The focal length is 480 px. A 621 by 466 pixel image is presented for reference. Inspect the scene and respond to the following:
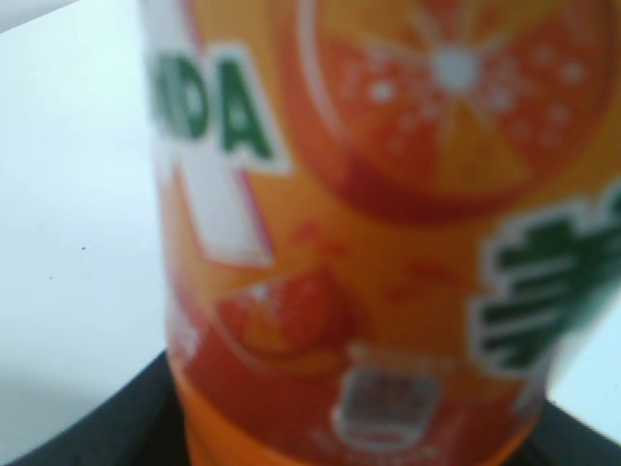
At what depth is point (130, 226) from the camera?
25.3 cm

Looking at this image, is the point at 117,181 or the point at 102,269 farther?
the point at 117,181

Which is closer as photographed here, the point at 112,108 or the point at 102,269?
the point at 102,269

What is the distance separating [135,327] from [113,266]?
0.04 meters

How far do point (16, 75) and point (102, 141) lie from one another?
0.13m

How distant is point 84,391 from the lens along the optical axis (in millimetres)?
178

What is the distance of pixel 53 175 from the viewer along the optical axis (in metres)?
0.28

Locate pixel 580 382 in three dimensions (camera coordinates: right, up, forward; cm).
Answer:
(11.4, -7.0, 20.4)

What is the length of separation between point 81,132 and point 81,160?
0.118ft

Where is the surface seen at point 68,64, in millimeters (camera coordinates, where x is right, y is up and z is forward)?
(-204, 129, 407)

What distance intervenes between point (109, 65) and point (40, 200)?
19.5cm

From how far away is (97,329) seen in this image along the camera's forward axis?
7.89 inches

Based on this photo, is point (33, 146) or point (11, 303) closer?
point (11, 303)

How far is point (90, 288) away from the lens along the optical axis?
21.8 cm

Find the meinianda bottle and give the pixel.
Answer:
(369,234)

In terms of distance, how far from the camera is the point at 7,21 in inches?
18.79

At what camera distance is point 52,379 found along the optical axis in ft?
0.59

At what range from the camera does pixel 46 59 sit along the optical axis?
16.20 inches
